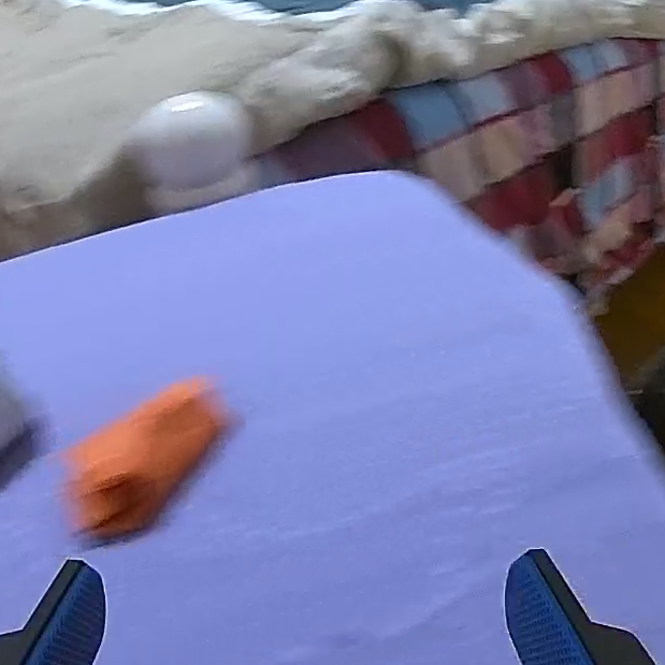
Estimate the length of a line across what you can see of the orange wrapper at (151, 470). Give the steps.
Physical size ≈ 2.9 cm
Edge pixels: (118, 417), (171, 501)
Size in the image = √((171 - 118)² + (501 - 417)²) = 99 px
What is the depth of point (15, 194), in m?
0.423
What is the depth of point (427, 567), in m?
0.156
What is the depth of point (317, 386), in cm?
21.0
